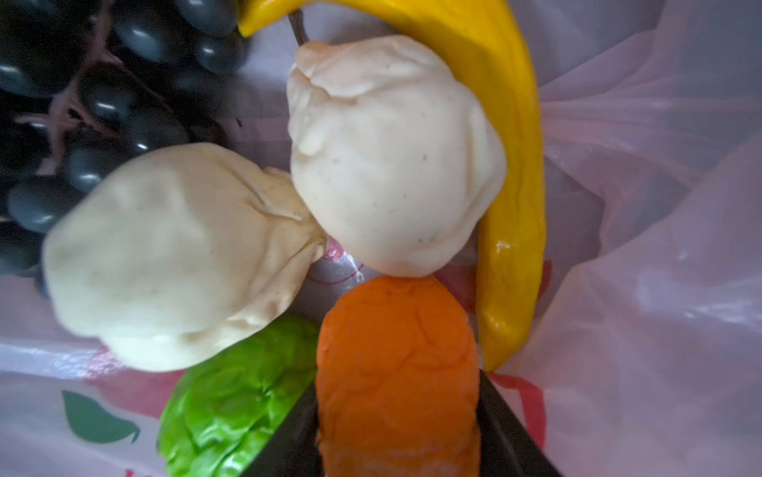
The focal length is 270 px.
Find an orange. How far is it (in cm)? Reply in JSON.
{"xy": [398, 330], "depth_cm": 7.4}
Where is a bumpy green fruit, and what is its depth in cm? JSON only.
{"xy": [230, 396], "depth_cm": 9.7}
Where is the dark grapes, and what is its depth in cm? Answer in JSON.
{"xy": [103, 103], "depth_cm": 9.1}
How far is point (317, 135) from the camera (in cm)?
6.8
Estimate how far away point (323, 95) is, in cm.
7.1
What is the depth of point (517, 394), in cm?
10.4
